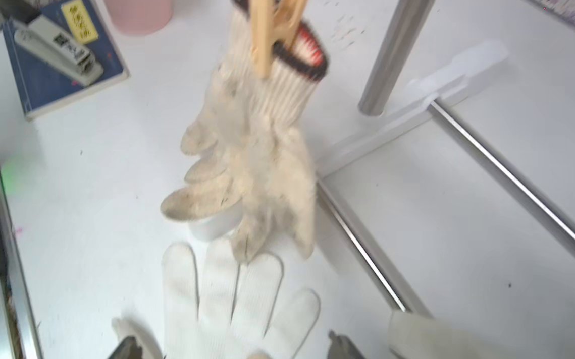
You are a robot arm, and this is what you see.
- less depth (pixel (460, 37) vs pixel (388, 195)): Pixel (388, 195).
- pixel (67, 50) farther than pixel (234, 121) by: 124 millimeters.
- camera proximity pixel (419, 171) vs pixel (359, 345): Pixel (359, 345).
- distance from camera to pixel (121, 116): 374 millimeters.
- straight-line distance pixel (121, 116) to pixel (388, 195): 307 millimeters.
